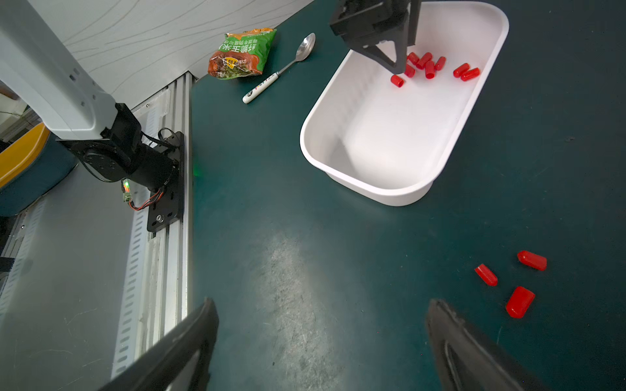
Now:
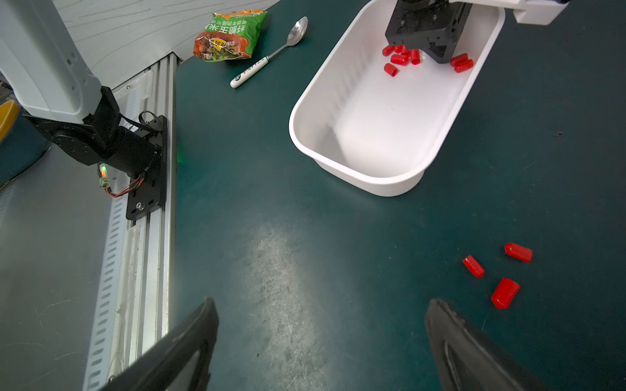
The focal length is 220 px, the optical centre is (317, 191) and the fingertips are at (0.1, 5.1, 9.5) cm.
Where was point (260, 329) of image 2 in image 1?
[275, 338]
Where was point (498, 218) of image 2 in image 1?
[510, 226]
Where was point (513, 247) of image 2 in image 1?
[526, 255]
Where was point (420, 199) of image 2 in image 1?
[430, 208]
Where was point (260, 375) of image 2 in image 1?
[276, 384]
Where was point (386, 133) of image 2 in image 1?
[394, 144]
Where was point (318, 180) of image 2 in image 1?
[329, 191]
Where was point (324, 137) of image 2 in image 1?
[334, 149]
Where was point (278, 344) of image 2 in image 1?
[293, 353]
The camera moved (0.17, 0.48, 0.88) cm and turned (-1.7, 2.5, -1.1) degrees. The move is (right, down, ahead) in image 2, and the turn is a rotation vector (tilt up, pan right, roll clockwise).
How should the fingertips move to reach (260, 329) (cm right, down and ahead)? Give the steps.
Match in image 1: (275, 338)
Lens distortion: small
Without the rotation = (275, 338) rotated by (1.7, -2.5, 1.1) degrees = (263, 329)
Disparity in x = 263 − 260 = 3 px, too small to triangulate
Depth by eye ≈ 24.6 cm
Right of the camera ≈ -6.4 cm
Down from the camera ≈ 14.5 cm
Offset = (right, down, depth) − fingertips = (-6.4, 14.5, 24.6) − (0.1, 5.1, 9.5) = (-6.5, 9.4, 15.1) cm
Is that point where the fingertips would close? no
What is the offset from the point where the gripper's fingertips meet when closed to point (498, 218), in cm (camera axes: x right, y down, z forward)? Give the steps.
Match in image 1: (510, 226)
Lens distortion: small
Without the rotation = (510, 226) rotated by (1.7, -2.5, 1.1) degrees = (492, 222)
Disparity in x = 492 − 498 = -6 px, too small to triangulate
Depth by eye ≈ 22.3 cm
Right of the camera = (x − centre x) × depth ÷ focal length = (498 − 317) × 22.3 ÷ 220 = 18.3 cm
Down from the camera = (y − centre y) × depth ÷ focal length = (218 − 191) × 22.3 ÷ 220 = 2.7 cm
Offset = (right, down, depth) − fingertips = (18.3, 2.7, 22.3) − (0.1, 5.1, 9.5) = (18.2, -2.4, 12.8) cm
Is that point where the fingertips would close? no
